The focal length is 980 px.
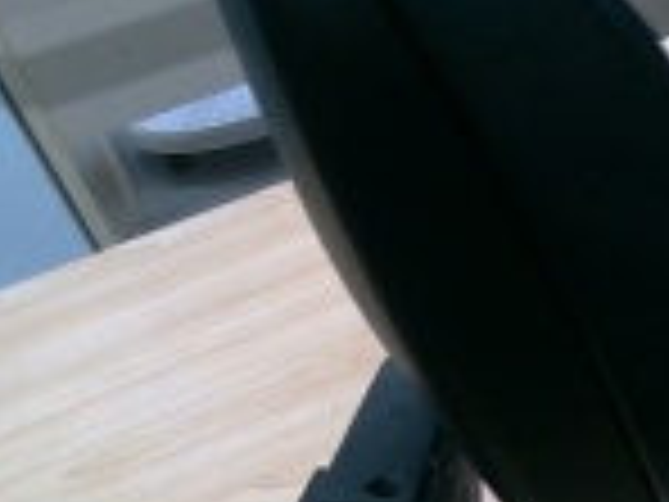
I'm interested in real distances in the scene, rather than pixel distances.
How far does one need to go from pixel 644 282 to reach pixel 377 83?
2.1 centimetres

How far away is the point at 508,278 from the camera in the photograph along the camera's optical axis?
0.200ft

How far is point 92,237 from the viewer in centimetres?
157.4

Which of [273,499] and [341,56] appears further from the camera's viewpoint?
[273,499]

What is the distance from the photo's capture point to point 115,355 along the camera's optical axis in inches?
19.26

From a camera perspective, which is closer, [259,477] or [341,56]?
[341,56]

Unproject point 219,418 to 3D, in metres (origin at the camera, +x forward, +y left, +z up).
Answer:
(0.422, 0.046, -0.070)

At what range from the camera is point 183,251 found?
55.4 centimetres

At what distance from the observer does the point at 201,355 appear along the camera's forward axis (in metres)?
0.47

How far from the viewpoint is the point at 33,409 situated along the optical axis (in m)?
0.47

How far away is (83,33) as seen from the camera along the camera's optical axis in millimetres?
1493

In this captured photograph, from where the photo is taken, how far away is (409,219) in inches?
2.42

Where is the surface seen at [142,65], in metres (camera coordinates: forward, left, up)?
(1.543, 0.262, 0.262)

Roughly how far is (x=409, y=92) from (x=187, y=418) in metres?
0.38

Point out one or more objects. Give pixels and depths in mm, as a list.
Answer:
- raised lid (549, 264): 60 mm

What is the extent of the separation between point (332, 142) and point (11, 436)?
430 millimetres
